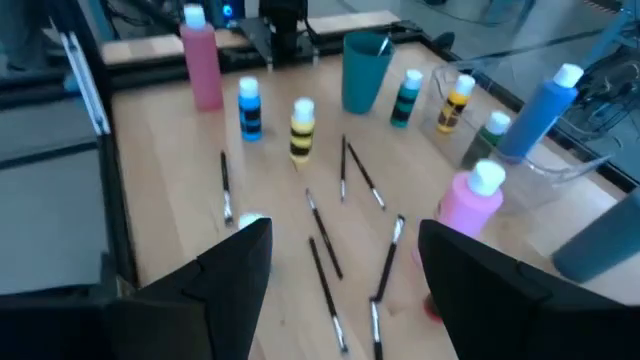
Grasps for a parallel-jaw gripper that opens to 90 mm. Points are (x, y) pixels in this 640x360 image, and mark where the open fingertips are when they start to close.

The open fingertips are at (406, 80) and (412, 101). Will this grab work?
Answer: Yes

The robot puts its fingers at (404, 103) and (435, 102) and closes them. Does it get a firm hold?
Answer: No

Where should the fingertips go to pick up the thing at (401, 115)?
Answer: [[393, 87], [423, 95]]

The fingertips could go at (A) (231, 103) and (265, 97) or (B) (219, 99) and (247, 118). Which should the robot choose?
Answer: A

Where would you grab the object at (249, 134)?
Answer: [[231, 102], [267, 101]]

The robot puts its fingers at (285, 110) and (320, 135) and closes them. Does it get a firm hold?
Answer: Yes

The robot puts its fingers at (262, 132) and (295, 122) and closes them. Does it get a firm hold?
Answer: No

